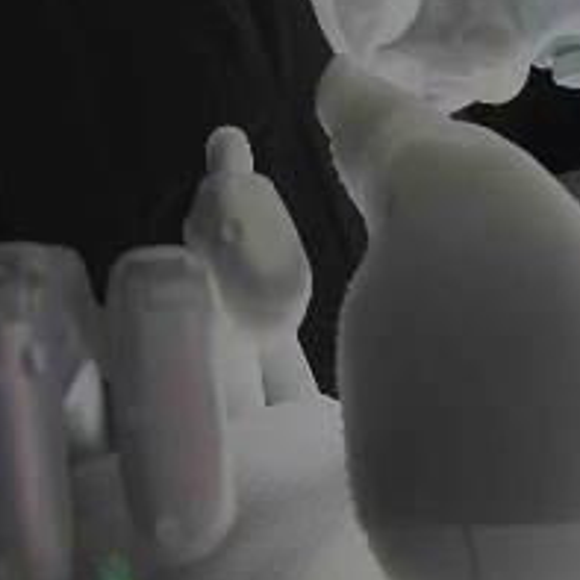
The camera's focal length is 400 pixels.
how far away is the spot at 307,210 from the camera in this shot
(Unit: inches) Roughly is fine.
37
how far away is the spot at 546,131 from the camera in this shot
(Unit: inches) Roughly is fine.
94
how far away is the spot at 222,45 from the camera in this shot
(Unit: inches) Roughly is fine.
28
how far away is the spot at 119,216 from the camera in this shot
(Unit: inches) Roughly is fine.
22
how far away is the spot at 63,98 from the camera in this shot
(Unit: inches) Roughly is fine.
19
